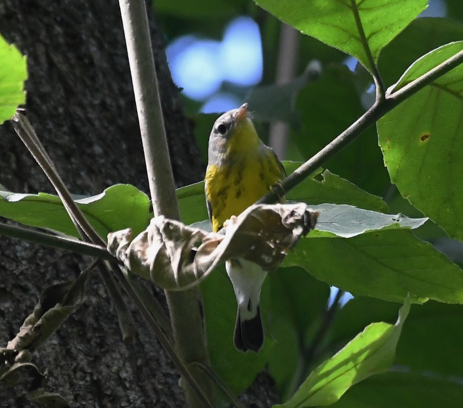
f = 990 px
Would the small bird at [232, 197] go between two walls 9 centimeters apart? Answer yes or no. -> yes
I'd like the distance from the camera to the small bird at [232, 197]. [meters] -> It's about 0.47 meters away.
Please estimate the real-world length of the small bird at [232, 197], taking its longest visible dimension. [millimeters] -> It's about 115 millimeters long.
